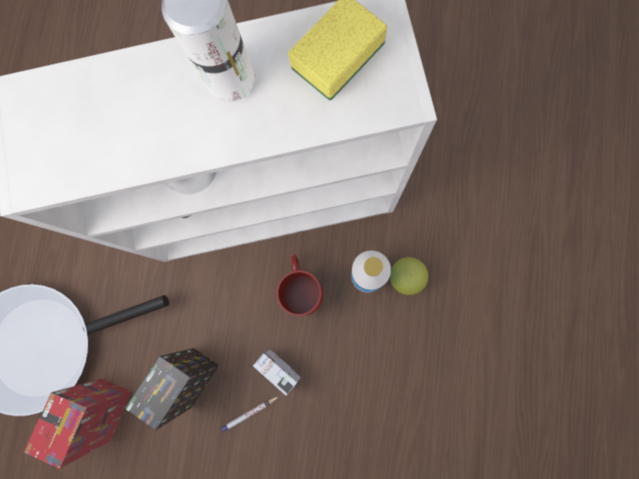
1. Would you say the surface at x=59, y=473 lies more than 41 cm from where the camera is? Write 1 for yes and 0 for no.
1
2. Please determine whether the mug at x=299, y=291 is closer to the camera than the sponge at x=338, y=46. Write 1 for yes and 0 for no.
0
3. Would the can at x=209, y=37 be farther from the viewpoint than the box at x=171, y=387? Write 1 for yes and 0 for no.
0
4. What's the depth to the surface at x=468, y=34 in cm? Use a full sentence.
The range from the camera to the surface at x=468, y=34 is 100.6 cm.
5. Estimate the true distance between the sponge at x=338, y=46 and the surface at x=59, y=473. Measure in cm. Use a full sentence.
The real-world distance between the sponge at x=338, y=46 and the surface at x=59, y=473 is approximately 92.2 cm.
6. Please tell me the depth of the surface at x=65, y=230 as seen from the camera. Measure in cm. Use a full sentence.
The depth at the surface at x=65, y=230 is 60.8 cm.
7. Please give distance of the surface at x=17, y=291 from the box at x=171, y=387. Measure in cm. Use a full sentence.
The Euclidean distance from the surface at x=17, y=291 to the box at x=171, y=387 measures 41.5 cm.
